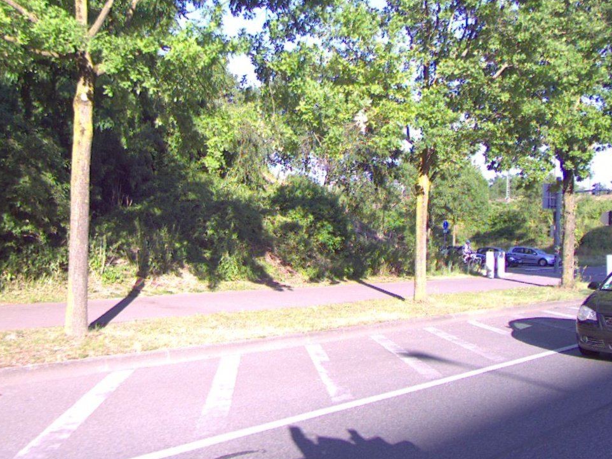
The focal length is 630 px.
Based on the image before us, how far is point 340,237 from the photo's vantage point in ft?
82.5

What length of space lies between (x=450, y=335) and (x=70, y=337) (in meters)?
6.48

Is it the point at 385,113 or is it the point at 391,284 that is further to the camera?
the point at 391,284

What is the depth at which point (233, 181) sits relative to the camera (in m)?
24.3

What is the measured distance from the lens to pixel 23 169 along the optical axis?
13.7 m

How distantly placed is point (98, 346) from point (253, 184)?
2057 cm

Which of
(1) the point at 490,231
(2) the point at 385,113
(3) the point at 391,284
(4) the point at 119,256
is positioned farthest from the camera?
(1) the point at 490,231

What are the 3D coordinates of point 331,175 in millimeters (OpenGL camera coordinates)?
(1257, 2743, -34110)

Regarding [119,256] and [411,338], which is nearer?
[411,338]

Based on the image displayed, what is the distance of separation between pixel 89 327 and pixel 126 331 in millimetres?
818

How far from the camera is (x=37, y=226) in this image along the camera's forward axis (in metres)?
14.0

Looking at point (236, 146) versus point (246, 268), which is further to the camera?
point (236, 146)

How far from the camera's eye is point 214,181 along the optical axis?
81.2 ft

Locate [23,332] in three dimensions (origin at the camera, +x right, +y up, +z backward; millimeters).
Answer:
(-4176, -1472, -8765)

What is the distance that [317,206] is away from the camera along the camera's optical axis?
2524 centimetres

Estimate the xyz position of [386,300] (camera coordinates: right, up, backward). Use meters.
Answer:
(1.92, -1.70, -16.26)

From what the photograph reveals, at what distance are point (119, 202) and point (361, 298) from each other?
11.2 meters

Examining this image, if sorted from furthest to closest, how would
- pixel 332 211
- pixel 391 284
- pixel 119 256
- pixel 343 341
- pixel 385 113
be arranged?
pixel 332 211
pixel 391 284
pixel 119 256
pixel 385 113
pixel 343 341

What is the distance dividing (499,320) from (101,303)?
8.41 metres

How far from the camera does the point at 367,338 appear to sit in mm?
10951

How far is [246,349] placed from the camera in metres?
9.34

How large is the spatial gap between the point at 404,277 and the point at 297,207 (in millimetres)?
4765

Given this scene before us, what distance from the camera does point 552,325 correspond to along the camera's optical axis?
13475 millimetres
